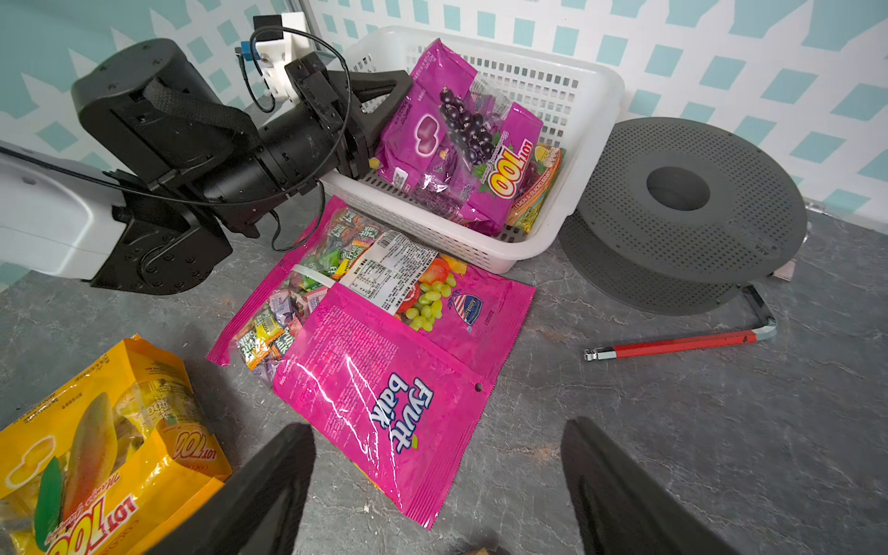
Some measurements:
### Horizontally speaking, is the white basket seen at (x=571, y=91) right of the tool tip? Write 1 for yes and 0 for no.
1

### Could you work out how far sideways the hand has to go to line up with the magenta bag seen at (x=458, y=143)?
About 0.018 meters to the right, I think.

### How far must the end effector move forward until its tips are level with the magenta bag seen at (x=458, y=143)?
It's 0.273 meters.

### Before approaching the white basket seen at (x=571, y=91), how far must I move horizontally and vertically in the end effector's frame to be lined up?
Move the gripper 0.160 meters to the right and 0.100 meters up.

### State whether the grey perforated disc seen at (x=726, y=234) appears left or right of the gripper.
Confirmed: right.

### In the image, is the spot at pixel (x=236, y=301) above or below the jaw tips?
The spot at pixel (x=236, y=301) appears above the jaw tips in the image.

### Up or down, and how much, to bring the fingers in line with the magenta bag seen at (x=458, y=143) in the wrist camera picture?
Just 0.053 meters up.

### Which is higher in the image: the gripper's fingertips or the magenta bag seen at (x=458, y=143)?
The magenta bag seen at (x=458, y=143) is higher in the image.

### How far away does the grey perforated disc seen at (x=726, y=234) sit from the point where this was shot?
Roughly 0.279 meters from the viewpoint.

